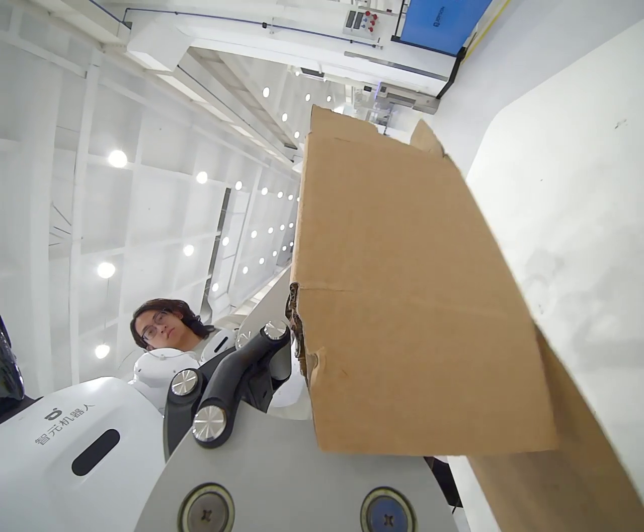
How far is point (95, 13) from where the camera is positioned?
2.135 metres

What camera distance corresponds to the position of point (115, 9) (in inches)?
94.84

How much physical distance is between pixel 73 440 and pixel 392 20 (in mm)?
4090

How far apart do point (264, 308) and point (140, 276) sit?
4.459 metres

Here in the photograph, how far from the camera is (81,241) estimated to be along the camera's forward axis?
9.545ft

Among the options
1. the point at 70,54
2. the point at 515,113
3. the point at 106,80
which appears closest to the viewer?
the point at 515,113

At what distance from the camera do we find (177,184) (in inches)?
152.93

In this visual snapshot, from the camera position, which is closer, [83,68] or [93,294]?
[83,68]

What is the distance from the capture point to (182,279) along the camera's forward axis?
4496mm

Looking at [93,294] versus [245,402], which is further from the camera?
[93,294]

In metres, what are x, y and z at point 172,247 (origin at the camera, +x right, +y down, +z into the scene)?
(-2.295, -0.219, 4.125)

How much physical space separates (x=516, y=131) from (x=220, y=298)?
18.571 feet

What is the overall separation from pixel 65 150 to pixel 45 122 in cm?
32.5

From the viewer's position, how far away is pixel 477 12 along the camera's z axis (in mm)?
2029

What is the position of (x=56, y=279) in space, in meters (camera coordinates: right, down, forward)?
(-2.954, 0.222, 2.745)

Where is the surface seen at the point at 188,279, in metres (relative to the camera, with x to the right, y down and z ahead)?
(-2.254, 0.376, 4.590)

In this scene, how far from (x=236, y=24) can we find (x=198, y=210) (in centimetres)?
280.3

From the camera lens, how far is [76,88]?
246.5 cm

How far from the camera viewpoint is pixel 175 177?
12.522 ft

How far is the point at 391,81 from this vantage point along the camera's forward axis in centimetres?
306.6

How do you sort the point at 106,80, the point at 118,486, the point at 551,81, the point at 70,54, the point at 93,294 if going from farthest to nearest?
1. the point at 93,294
2. the point at 106,80
3. the point at 70,54
4. the point at 551,81
5. the point at 118,486

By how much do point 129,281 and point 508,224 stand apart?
4414 millimetres
